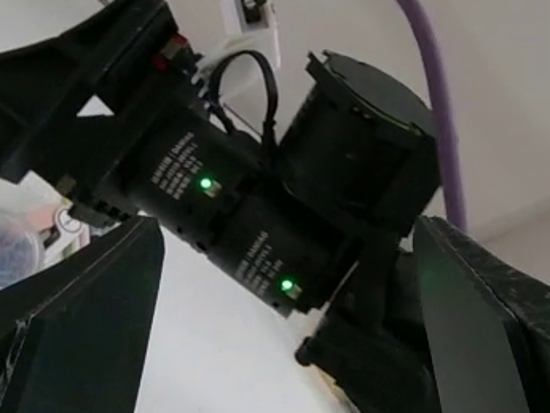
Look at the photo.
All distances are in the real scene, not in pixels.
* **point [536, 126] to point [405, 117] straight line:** 0.682 m
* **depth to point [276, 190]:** 0.290 m
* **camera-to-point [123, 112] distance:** 0.287 m
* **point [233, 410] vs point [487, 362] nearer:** point [487, 362]
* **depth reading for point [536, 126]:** 0.853 m
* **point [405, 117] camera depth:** 0.252 m
